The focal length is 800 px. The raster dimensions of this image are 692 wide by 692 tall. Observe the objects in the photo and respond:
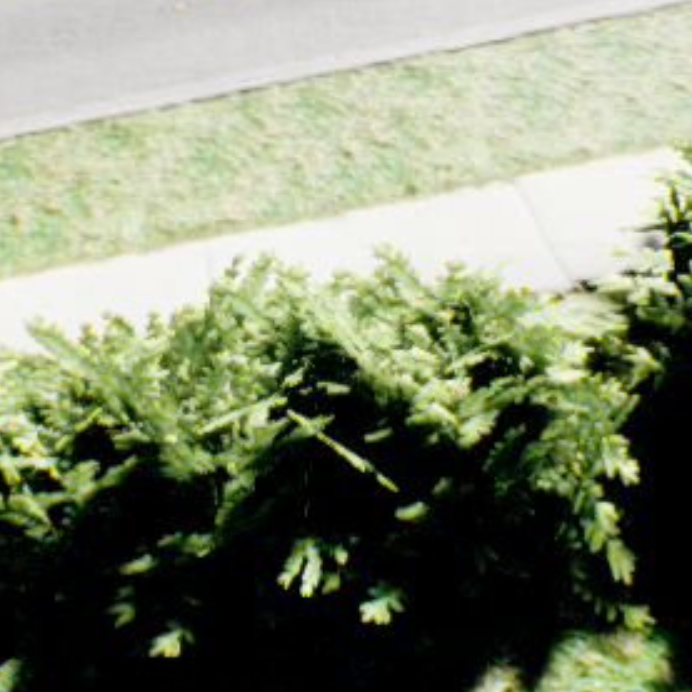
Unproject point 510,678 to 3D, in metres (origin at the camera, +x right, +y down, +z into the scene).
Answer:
(0.68, 1.35, 3.83)

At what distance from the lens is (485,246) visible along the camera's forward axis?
17.5 ft

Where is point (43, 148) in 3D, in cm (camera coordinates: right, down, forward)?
(-267, -175, 670)

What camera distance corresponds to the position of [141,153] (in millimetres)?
6471

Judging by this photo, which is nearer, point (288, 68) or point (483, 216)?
point (483, 216)

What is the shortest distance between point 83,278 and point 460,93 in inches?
134

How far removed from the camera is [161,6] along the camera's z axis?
852 centimetres

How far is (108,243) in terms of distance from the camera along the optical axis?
5772 mm

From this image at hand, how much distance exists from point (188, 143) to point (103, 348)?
309 centimetres

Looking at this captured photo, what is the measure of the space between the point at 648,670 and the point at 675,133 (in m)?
3.72

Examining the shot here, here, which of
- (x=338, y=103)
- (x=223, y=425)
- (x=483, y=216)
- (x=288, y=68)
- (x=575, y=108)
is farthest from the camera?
(x=288, y=68)

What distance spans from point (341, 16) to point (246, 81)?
1427 millimetres

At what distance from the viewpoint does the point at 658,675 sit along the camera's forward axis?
12.4 ft

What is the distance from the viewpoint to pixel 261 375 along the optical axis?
12.6ft

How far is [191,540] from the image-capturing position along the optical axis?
138 inches

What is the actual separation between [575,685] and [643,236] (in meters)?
2.72

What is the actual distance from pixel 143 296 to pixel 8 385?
157 centimetres

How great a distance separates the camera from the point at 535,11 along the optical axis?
746cm

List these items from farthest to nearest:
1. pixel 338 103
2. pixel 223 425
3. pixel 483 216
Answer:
1. pixel 338 103
2. pixel 483 216
3. pixel 223 425

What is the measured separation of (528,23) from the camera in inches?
288

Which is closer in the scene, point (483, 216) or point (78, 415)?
point (78, 415)

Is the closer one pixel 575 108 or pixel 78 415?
pixel 78 415

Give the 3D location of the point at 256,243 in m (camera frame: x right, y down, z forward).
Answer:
(-0.64, -0.75, 5.60)
